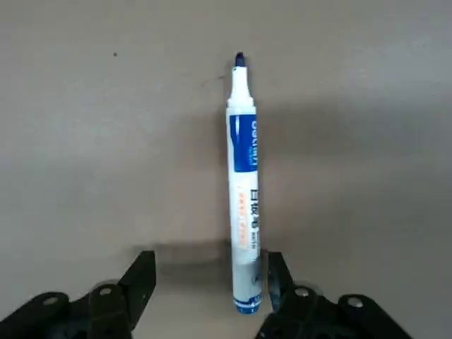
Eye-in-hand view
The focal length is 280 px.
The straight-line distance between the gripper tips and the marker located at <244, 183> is 2 in.
